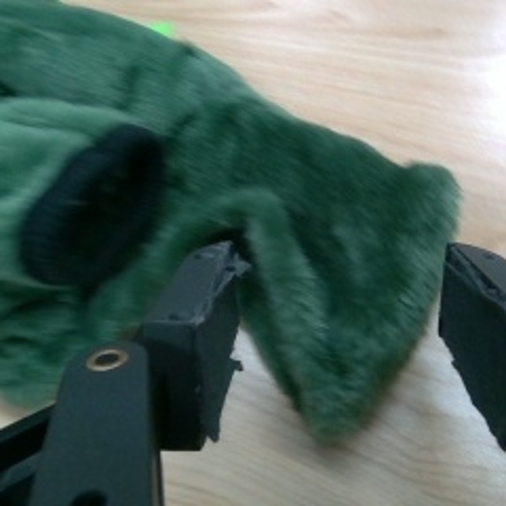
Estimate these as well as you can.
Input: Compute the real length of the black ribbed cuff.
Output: 2.2 in
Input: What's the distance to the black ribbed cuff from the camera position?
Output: 5.4 in
